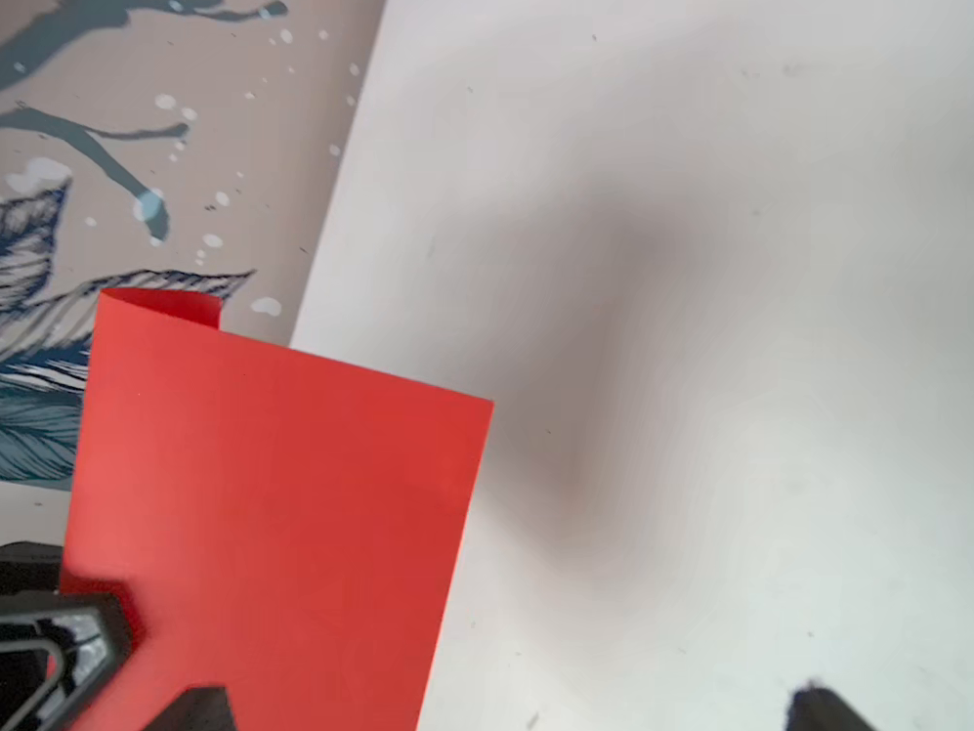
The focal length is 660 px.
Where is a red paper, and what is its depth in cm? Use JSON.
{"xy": [274, 475], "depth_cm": 15.5}
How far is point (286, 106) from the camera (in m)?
0.645
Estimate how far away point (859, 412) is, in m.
0.176
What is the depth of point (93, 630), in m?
0.153
